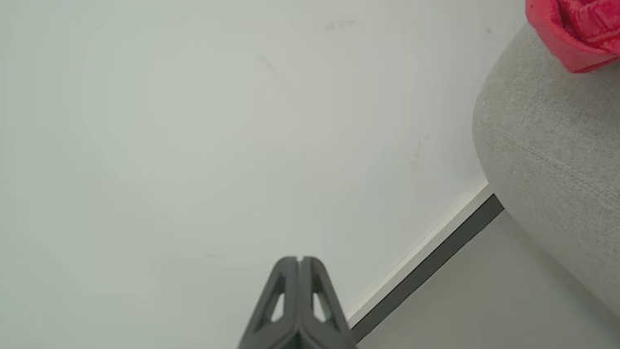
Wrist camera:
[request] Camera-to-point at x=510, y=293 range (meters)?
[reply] 0.602 m
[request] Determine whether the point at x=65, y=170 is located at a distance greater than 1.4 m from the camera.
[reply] No
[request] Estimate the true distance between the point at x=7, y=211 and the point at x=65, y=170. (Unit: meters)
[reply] 0.129 m
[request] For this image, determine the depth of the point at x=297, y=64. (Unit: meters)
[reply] 0.596 m
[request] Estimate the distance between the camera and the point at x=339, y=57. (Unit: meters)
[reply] 0.597 m
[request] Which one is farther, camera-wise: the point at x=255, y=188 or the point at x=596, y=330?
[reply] The point at x=255, y=188
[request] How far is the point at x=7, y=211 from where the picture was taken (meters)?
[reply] 0.630 m
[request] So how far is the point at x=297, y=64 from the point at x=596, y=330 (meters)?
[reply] 0.523 m
